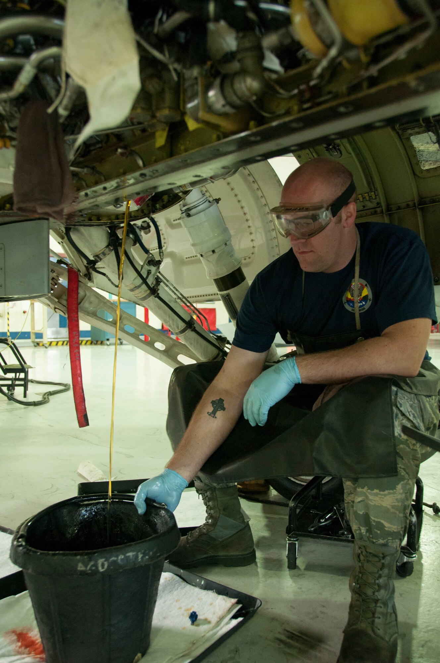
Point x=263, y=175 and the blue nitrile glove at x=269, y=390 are 1.31 m apart.
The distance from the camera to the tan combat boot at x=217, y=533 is 1.81 m.
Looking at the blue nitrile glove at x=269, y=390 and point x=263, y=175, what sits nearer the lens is the blue nitrile glove at x=269, y=390.
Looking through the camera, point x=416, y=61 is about 1.08 m away.
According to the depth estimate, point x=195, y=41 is 1.19 m from the camera.
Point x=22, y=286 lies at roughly 1.94 m from the camera.
